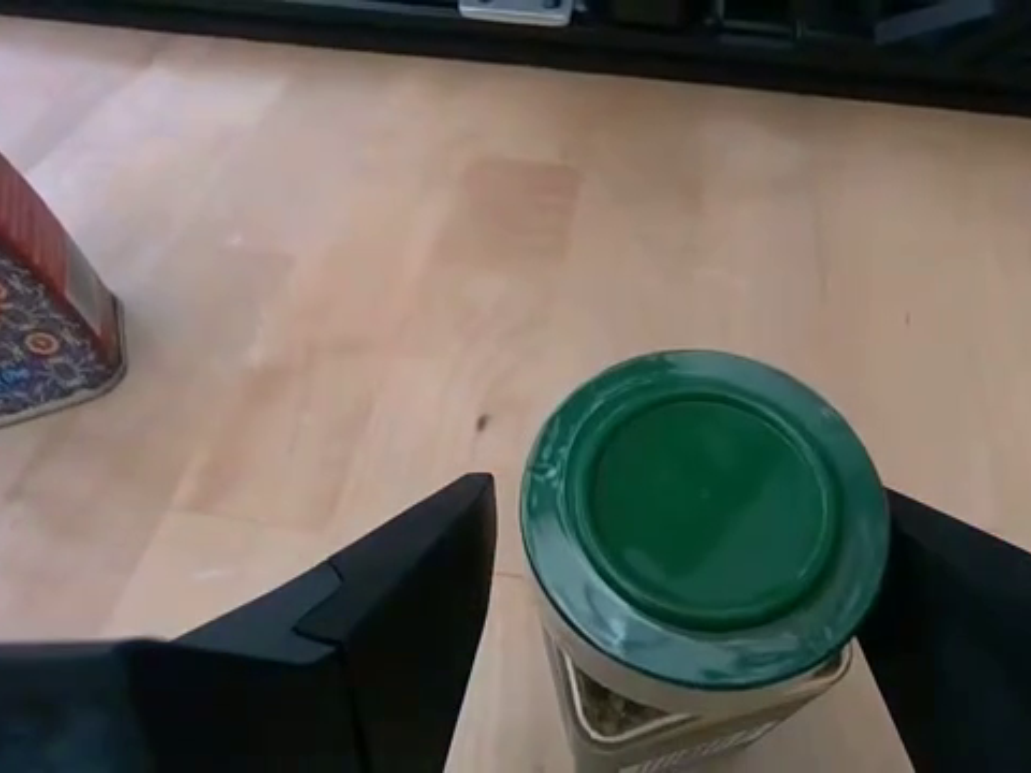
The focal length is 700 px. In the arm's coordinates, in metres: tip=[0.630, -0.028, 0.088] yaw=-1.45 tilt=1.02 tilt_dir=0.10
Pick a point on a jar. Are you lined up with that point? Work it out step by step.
Jar: at (703, 563)
Spot straight below the gripper: (660, 514)
Offset right in the picture ≈ 0.001 m
Offset up in the picture ≈ -0.019 m
Picture right, in the arm's axes = (cos(yaw), sin(yaw)) = (cos(-1.45), sin(-1.45)) = (0.121, -0.993)
Picture up, in the arm's axes = (-sin(yaw), cos(yaw)) = (0.993, 0.121)
Move = offset right · picture right + offset up · picture up = 0.001 · (0.121, -0.993) + (-0.019) · (0.993, 0.121) = (-0.019, -0.003) m
Goal = tip + move = (0.630, -0.028) + (-0.019, -0.003) = (0.611, -0.031) m
Distance to move = √((-0.019)² + (-0.003)²) = 0.019 m
Lined up (within 0.02 m)? 0.019 < 0.02, so yes
